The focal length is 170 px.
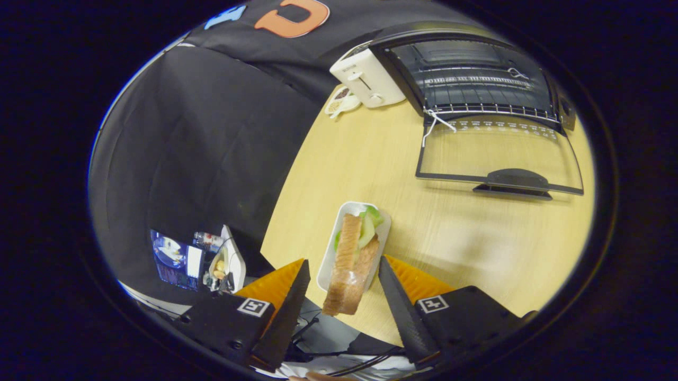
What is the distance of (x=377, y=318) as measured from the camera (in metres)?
0.206

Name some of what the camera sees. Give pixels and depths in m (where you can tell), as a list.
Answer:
- sandwich (350, 264)
- white pop-up toaster (367, 78): 0.283 m
- small white tray (382, 225)
- small dish (339, 100): 0.491 m
- wooden table (466, 238): 0.182 m
- toaster oven (466, 74)

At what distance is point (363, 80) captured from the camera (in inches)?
11.47

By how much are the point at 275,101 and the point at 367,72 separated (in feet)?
1.827

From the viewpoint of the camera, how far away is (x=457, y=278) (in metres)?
0.165

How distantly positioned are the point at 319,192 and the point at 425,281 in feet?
1.156

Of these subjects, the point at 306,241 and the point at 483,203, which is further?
the point at 306,241

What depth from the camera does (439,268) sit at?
0.189 m

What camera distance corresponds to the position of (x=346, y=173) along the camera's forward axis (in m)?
0.372

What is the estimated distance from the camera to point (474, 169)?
19.5cm

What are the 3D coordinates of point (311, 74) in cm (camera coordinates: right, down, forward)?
(-14.7, -60.9, 57.0)

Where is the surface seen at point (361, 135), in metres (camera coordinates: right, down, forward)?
(0.042, -0.158, 0.383)

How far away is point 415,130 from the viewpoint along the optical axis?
296 millimetres

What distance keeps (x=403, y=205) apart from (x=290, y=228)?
1.011 feet

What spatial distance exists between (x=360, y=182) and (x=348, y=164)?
0.215 ft

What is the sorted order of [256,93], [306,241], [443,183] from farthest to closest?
1. [256,93]
2. [306,241]
3. [443,183]

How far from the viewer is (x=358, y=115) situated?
0.424 meters

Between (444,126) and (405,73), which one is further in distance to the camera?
(444,126)
